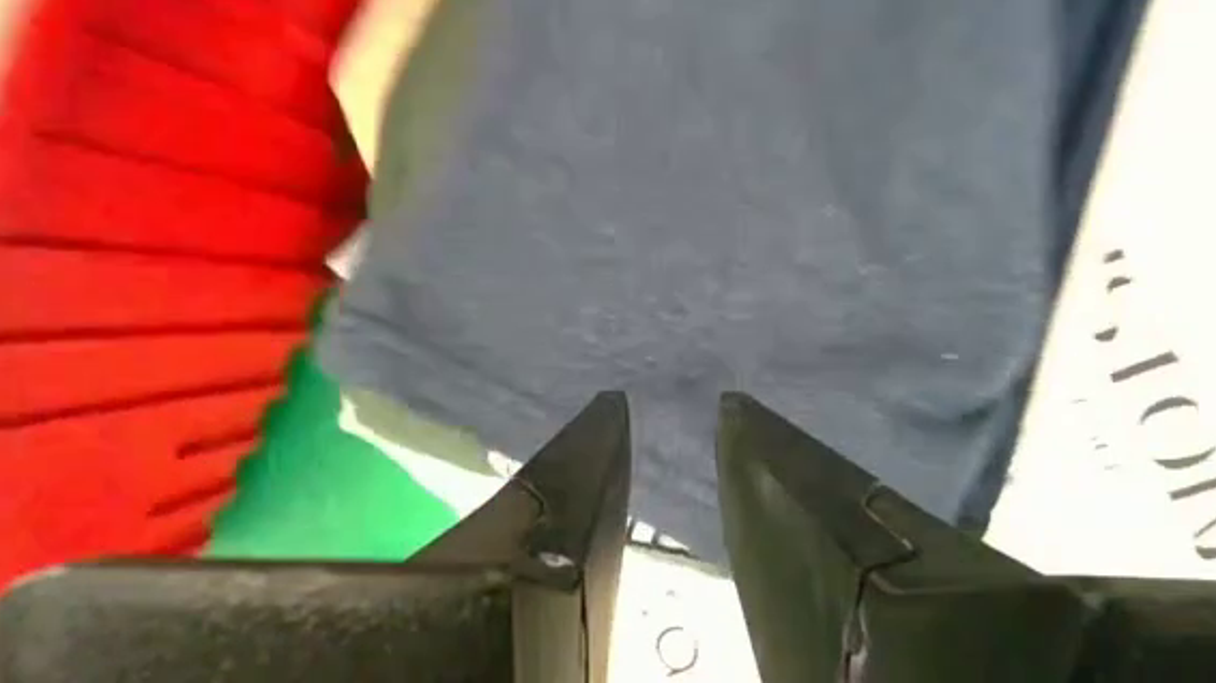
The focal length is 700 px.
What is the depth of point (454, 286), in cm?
19.0
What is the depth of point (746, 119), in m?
0.191
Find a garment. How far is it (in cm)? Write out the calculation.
Location: (720, 121)
Endpoints: (374, 236), (1060, 236)
Apparent size = 1060 − 374 = 686 px
Physical size ≈ 18.1 cm
Distance from the camera = focal length × physical size / apparent size = 700 × 18.1 / 686 = 18.5 cm
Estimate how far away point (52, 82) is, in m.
0.176
